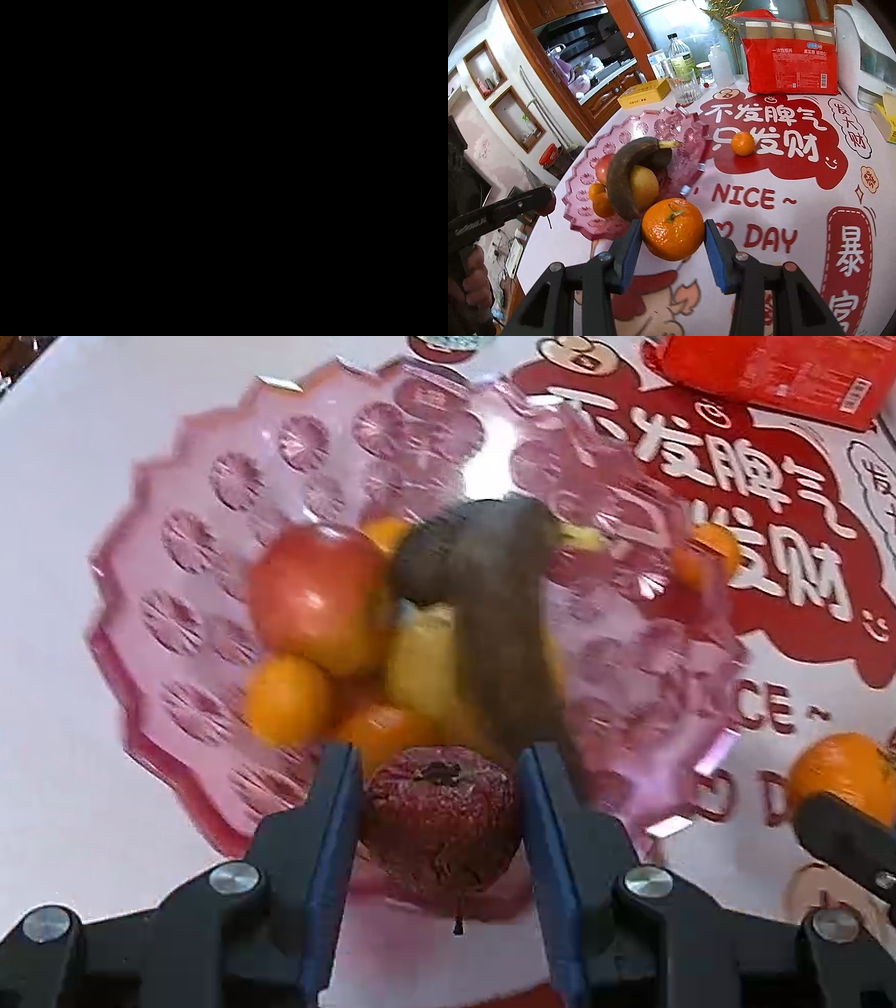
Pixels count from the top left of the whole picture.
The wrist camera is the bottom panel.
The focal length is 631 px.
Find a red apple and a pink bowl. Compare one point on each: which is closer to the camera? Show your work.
Red apple: pixel (440, 816), depth ≈ 10.6 cm
Pink bowl: pixel (190, 565), depth ≈ 26.3 cm
Comparison: 10.6 < 26.3
Closer: red apple
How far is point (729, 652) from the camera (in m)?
0.250
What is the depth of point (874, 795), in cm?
15.8
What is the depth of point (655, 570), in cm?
29.8
